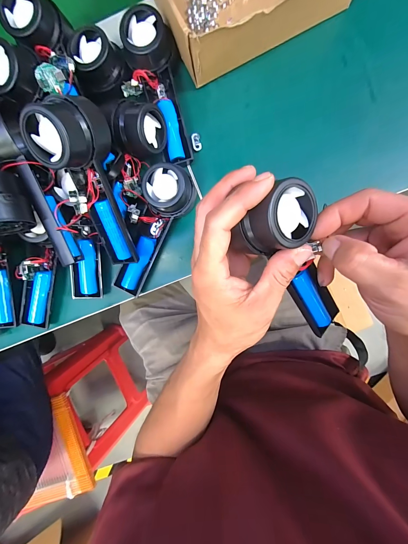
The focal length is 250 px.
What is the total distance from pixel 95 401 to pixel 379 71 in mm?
1260

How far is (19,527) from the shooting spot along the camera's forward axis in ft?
3.28

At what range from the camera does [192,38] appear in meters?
0.24

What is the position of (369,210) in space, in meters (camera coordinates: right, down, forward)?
(0.116, -0.043, 0.174)

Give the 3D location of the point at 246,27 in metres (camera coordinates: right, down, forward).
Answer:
(0.042, -0.243, 0.247)

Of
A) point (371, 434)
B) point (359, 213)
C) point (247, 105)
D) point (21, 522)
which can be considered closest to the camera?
point (359, 213)

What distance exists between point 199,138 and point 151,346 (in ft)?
1.23

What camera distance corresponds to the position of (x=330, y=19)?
29.4 cm

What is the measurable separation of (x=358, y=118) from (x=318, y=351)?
1.107ft

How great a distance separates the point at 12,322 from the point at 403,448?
43.5 cm

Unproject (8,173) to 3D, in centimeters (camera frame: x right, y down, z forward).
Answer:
(-18.8, -9.5, 24.0)

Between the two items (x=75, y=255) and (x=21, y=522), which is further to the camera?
(x=21, y=522)

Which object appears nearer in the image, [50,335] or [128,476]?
[128,476]

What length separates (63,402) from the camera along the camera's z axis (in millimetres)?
594

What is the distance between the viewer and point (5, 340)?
338mm

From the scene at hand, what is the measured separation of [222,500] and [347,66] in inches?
18.36

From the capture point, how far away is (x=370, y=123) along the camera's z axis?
29.9cm

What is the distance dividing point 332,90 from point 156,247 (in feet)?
0.93

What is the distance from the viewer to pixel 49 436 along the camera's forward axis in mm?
569

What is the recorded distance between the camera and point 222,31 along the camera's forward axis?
24.4 cm

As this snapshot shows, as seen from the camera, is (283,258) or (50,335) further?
(50,335)

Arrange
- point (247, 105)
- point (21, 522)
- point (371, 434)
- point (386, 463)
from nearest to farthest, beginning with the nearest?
point (386, 463), point (371, 434), point (247, 105), point (21, 522)

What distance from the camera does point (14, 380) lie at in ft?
1.77
